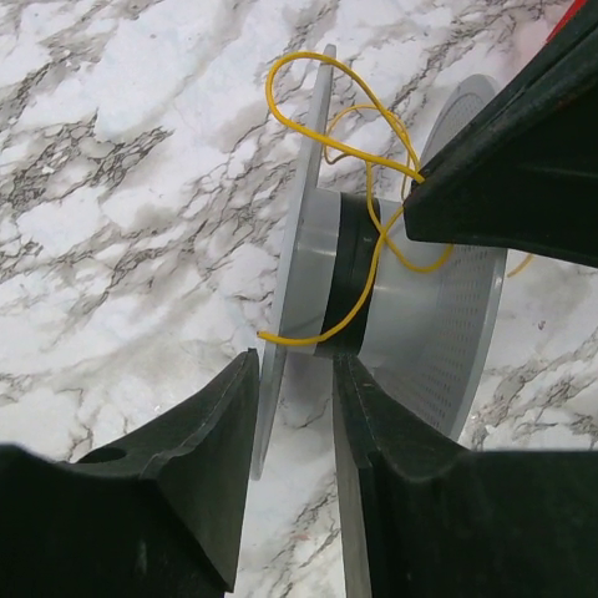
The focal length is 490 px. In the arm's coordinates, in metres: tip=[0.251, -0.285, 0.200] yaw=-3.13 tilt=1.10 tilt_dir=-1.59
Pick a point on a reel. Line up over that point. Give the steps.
Reel: at (420, 333)
Going straight down, the gripper lands at: (291, 394)
Error right in the picture ≈ 0.050 m
Error up in the picture ≈ 0.017 m
Picture right, in the arm's axes = (cos(yaw), sin(yaw)) = (cos(-3.13), sin(-3.13)) = (-1.000, -0.012)
Picture up, in the arm's axes = (-sin(yaw), cos(yaw)) = (0.012, -1.000)
Move = error right × picture right + error up × picture up = 0.050 × (-1.000, -0.012) + 0.017 × (0.012, -1.000) = (-0.050, -0.018) m
Goal = tip + move = (0.251, -0.285) + (-0.050, -0.018) = (0.201, -0.303) m
Length of the move = √((-0.050)² + (-0.018)²) = 0.053 m
Lined up already (within 0.02 m)? 0.053 ≥ 0.02, so no
